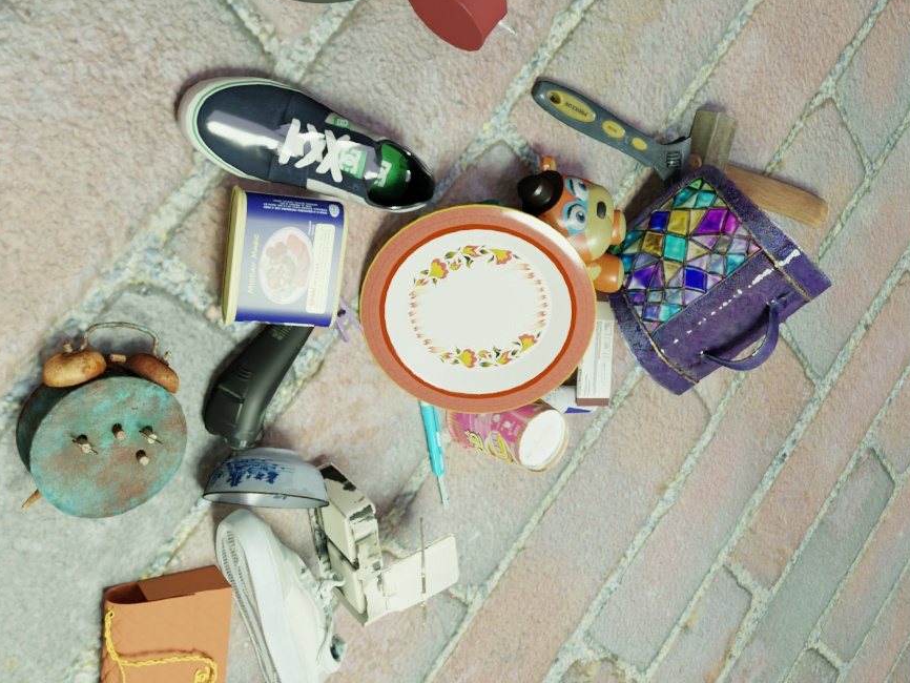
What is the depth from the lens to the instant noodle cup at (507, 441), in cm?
103.2
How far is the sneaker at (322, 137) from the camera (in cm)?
82.2
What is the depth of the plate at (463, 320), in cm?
94.3
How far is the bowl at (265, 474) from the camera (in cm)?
87.0
